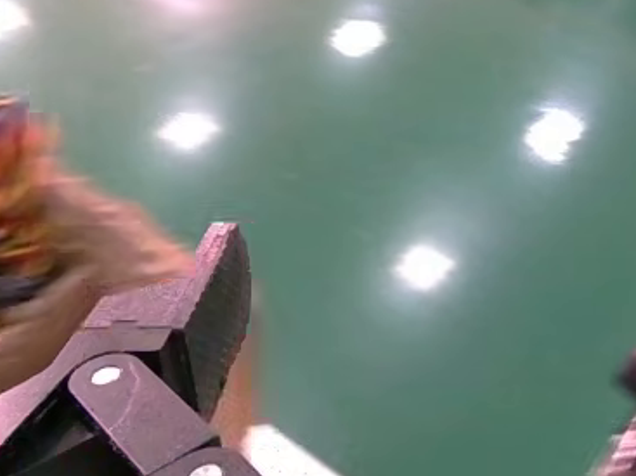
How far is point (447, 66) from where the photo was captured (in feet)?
7.510

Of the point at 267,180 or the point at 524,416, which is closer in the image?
the point at 524,416

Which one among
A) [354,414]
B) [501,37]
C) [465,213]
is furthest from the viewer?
[501,37]

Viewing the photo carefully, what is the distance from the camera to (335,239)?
1722mm

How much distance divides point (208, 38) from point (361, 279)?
3.190 ft

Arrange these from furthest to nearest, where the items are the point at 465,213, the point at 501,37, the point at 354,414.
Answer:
1. the point at 501,37
2. the point at 465,213
3. the point at 354,414

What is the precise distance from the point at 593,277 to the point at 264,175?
32.40 inches

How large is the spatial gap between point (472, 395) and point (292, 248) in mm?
508

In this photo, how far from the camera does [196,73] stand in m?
2.104

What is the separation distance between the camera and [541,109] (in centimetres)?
219.3

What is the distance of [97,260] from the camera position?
37.6 centimetres

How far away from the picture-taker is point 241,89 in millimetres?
2079

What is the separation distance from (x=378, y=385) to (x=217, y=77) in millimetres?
1039

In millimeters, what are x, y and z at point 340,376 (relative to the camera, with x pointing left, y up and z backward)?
(-48, -264, -1473)

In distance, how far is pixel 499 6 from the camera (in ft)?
8.578

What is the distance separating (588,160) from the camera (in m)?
2.047

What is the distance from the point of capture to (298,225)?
174.0 cm

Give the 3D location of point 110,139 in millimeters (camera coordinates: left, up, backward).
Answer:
(482, 236, -1873)

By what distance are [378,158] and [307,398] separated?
74.0 centimetres

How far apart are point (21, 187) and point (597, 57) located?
2.438 m

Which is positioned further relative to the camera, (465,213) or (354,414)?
(465,213)

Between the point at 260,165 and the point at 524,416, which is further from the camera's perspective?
the point at 260,165

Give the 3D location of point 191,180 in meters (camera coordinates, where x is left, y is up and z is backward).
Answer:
(0.283, 0.134, -1.804)
